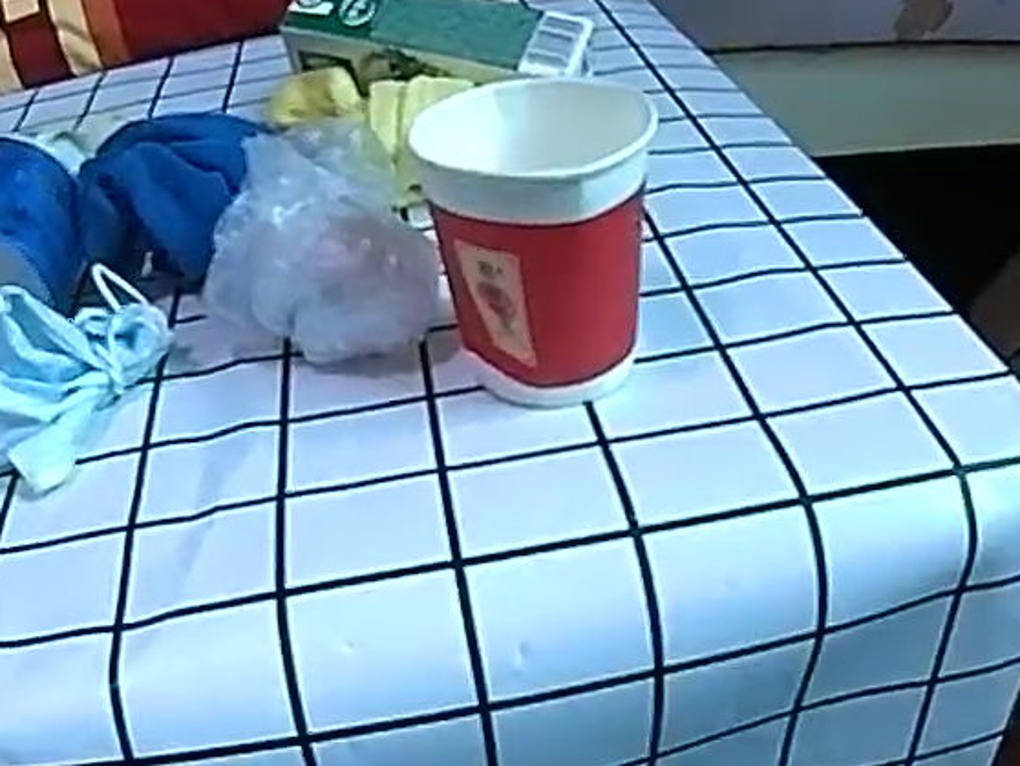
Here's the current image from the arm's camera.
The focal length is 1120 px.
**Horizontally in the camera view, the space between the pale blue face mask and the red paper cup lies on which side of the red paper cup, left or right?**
left

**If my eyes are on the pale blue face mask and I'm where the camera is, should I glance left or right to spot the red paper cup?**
right

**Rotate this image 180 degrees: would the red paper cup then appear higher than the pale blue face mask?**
no

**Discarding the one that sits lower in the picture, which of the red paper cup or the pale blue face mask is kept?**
the red paper cup

